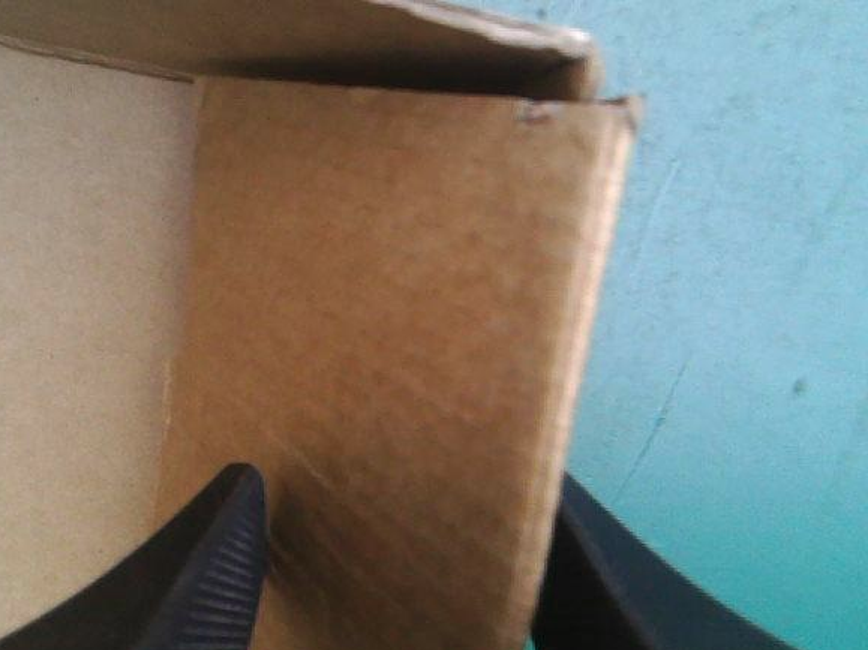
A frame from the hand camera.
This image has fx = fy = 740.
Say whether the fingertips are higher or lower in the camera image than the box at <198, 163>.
In the camera image, the fingertips appear lower than the box at <198, 163>.
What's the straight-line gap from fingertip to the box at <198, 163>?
Something like 90 mm.
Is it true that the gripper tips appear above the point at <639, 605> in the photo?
Yes.
